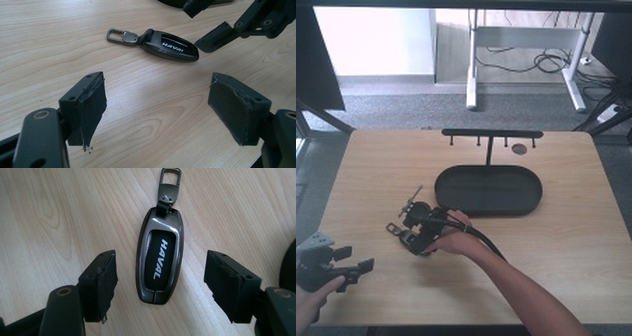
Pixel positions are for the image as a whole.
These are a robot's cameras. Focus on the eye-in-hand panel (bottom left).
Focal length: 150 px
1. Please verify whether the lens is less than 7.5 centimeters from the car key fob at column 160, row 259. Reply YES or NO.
NO.
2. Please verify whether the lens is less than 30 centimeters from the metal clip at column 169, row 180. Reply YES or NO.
YES.
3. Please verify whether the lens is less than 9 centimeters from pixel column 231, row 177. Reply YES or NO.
NO.
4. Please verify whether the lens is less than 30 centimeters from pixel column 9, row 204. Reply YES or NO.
YES.
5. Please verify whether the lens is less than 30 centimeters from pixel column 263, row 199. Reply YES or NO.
YES.
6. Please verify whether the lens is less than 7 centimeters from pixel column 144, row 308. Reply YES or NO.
NO.
